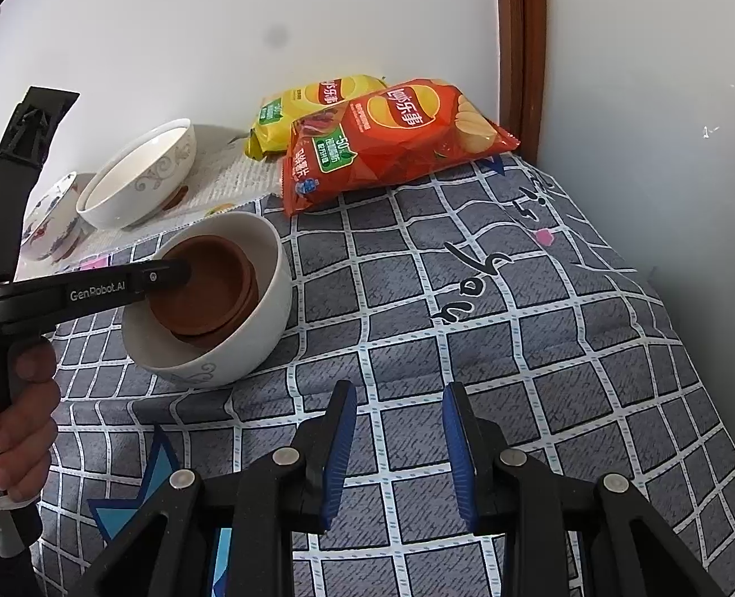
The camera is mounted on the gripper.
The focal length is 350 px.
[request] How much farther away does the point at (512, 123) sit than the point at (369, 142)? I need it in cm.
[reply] 19.7 cm
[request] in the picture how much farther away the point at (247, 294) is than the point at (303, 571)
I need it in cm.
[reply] 7.0 cm
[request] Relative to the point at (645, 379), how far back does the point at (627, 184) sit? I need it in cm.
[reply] 12.9 cm
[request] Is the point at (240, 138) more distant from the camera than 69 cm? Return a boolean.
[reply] False
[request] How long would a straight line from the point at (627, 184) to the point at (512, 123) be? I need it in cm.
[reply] 23.9 cm
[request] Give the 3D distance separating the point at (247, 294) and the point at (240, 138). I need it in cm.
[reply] 35.1 cm
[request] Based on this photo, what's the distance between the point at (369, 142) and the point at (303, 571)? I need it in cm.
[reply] 29.7 cm
